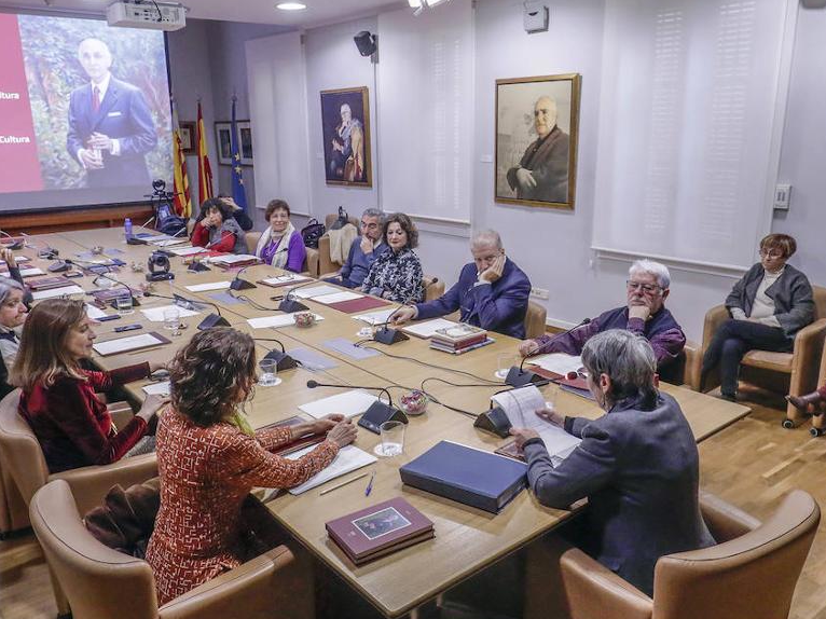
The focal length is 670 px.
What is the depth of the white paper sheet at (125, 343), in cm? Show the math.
Edges: (94, 350), (162, 338)
True size across the line of sight ≈ 33.3 cm
Size in the image = √((162 − 94)² + (350 − 338)²) = 69 px
Depth = focal length × true size ÷ size in the image = 670 × 33.3 ÷ 69 = 323.3 cm
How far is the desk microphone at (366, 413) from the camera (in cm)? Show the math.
Edges: (300, 407), (408, 422)
True size across the line of sight ≈ 37.3 cm
Size in the image = √((408 − 300)² + (422 − 407)²) = 109 px
Depth = focal length × true size ÷ size in the image = 670 × 37.3 ÷ 109 = 229.3 cm
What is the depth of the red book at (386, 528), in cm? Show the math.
Edges: (336, 547), (423, 513)
True size across the line of sight ≈ 22.9 cm
Size in the image = √((423 − 336)² + (547 − 513)²) = 93 px
Depth = focal length × true size ÷ size in the image = 670 × 22.9 ÷ 93 = 165.0 cm
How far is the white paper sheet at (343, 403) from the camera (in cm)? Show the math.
Edges: (307, 415), (377, 396)
True size across the line of sight ≈ 26.9 cm
Size in the image = √((377 − 307)² + (415 − 396)²) = 73 px
Depth = focal length × true size ÷ size in the image = 670 × 26.9 ÷ 73 = 246.9 cm
